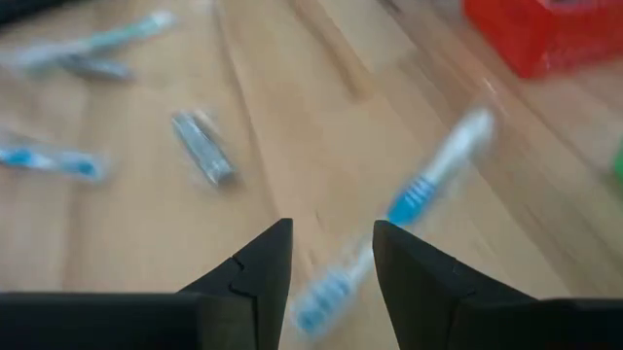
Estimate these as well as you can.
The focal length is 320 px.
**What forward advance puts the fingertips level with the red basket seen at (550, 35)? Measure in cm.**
8.1

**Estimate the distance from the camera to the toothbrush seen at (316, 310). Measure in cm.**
13.6

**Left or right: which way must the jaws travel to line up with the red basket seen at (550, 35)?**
right

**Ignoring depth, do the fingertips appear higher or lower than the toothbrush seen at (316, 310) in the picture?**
higher

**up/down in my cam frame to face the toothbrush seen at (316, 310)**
down

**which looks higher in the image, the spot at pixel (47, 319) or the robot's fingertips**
the robot's fingertips

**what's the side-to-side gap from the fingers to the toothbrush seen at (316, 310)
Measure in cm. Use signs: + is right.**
-0.7

